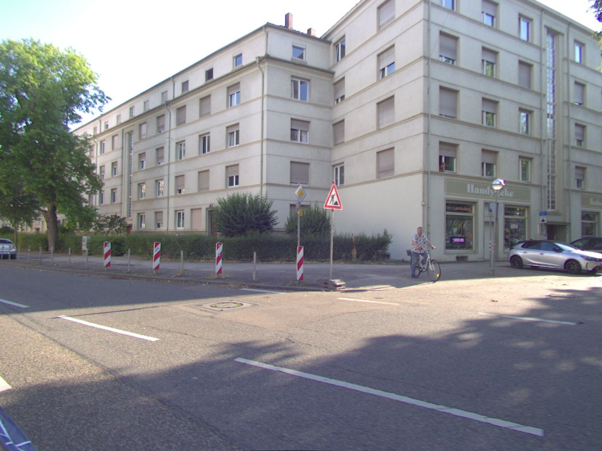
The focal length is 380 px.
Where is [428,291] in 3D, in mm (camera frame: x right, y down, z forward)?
(3389, 1722, 10130)

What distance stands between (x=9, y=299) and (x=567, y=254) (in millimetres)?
20603

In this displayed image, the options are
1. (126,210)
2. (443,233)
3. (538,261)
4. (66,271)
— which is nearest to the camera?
(66,271)

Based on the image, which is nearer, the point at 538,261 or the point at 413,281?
the point at 413,281

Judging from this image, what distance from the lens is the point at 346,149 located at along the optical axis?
26244mm

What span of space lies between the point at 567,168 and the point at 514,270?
13.6 m

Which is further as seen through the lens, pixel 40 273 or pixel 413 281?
pixel 40 273

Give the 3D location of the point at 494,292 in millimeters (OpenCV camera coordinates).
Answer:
(5004, 1694, 9849)

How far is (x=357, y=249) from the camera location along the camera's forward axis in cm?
1886

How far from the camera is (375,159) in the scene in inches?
929

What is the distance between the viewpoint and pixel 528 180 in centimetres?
2525

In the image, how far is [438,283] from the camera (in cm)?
1202

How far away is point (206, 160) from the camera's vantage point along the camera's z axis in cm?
3021

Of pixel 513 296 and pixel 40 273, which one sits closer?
pixel 513 296

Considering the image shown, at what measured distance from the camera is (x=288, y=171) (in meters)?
26.4

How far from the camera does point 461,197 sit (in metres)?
21.4

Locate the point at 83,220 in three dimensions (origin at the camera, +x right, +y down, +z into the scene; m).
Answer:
(-18.24, -0.44, 30.93)

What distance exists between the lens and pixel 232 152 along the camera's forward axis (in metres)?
28.0

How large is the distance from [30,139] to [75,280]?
19.6 metres

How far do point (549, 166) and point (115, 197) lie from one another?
41628 mm

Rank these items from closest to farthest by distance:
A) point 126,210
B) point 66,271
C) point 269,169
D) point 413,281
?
point 413,281 → point 66,271 → point 269,169 → point 126,210

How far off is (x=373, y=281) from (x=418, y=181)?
993cm

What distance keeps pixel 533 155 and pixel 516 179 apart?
246 cm
